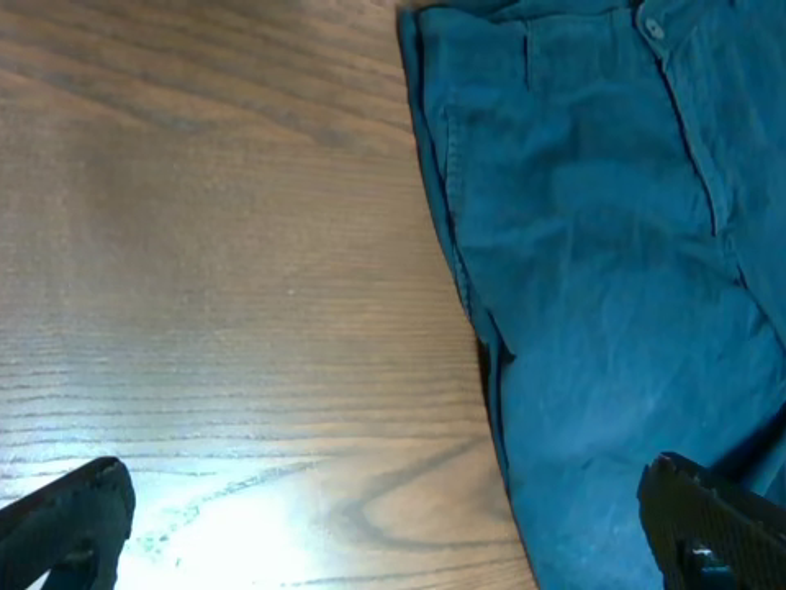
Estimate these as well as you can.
- I'd like to know the vertical offset, gripper frame, from my fingers' line to the navy fabric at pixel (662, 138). No need to be exact.
- 6 mm up
- How far forward until the jaws are level with the button? No need to be exact.
- 350 mm
- Should the end effector go left or right so it's aligned with the button?
- Right
- How far ahead, along the approach direction, is the navy fabric from the gripper fingers? No need to be exact.
- 323 mm
